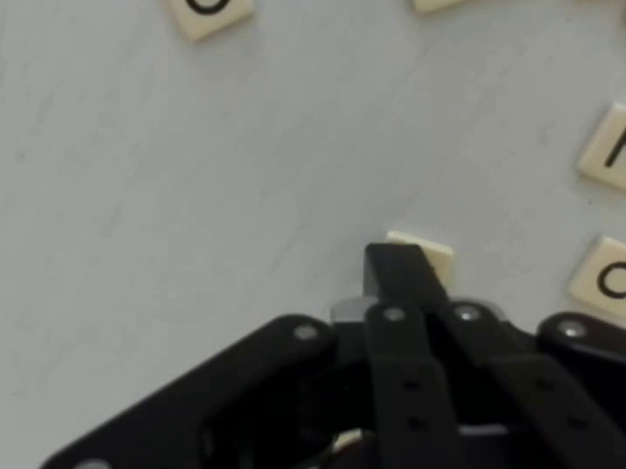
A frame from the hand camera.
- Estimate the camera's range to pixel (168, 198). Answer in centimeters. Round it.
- 18 cm
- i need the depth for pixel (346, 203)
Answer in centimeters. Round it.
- 17 cm
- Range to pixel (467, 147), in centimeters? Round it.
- 17 cm
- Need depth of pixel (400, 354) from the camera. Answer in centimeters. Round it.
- 11 cm
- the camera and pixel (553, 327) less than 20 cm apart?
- yes
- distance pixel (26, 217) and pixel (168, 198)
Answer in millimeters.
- 42 mm
